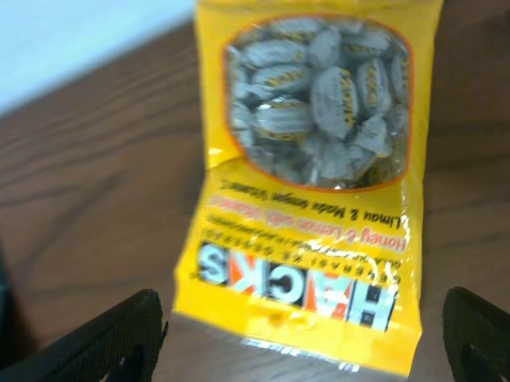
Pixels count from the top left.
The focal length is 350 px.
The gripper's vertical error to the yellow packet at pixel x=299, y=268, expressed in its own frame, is 2.1 centimeters down.
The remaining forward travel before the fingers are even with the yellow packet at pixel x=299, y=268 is 4.8 centimeters.
